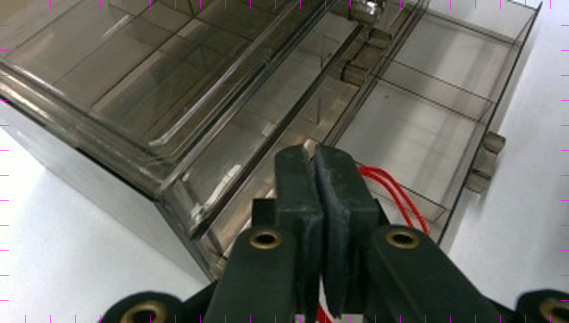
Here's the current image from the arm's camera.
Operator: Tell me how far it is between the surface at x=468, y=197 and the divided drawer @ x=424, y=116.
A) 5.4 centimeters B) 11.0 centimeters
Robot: A
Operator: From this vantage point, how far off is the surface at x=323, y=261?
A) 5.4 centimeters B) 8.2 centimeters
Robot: B
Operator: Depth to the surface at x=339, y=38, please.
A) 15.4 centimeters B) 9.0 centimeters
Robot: A
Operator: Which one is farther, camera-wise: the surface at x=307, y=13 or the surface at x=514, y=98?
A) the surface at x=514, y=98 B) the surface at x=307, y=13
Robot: A
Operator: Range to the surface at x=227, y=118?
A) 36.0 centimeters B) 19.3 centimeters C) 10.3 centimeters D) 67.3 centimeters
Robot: C
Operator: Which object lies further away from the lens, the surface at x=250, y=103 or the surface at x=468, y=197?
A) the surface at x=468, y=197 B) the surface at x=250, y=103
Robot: A
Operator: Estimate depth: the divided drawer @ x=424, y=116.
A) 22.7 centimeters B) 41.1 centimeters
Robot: A
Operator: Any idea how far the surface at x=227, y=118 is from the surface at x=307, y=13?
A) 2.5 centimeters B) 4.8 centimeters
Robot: B
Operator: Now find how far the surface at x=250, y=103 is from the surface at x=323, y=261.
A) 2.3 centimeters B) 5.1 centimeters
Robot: B
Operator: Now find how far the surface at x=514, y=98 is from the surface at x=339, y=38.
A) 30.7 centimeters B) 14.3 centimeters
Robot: B
